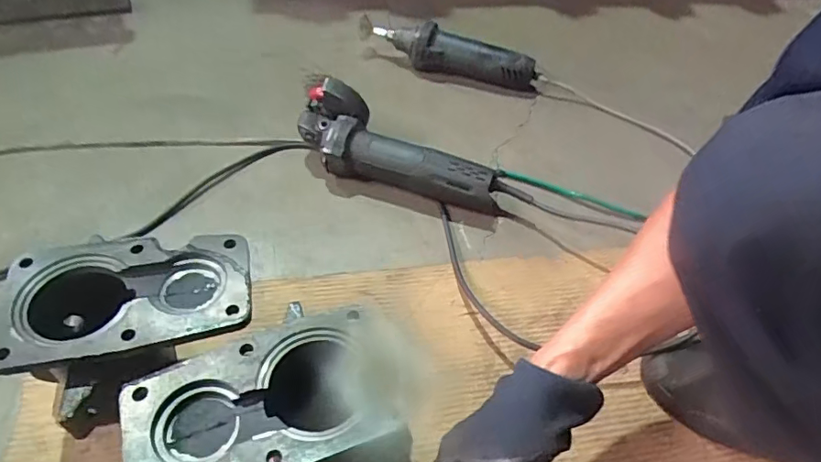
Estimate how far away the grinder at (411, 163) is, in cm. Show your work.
Opposite edges: (307, 102), (500, 214)
Physical size ≈ 28.8 cm
Apparent size = sqrt((500 - 307)^2 + (214 - 102)^2) = 223 px
Focal length ≈ 540 px
Depth = focal length * physical size / apparent size = 540 * 28.8 / 223 = 69.7 cm
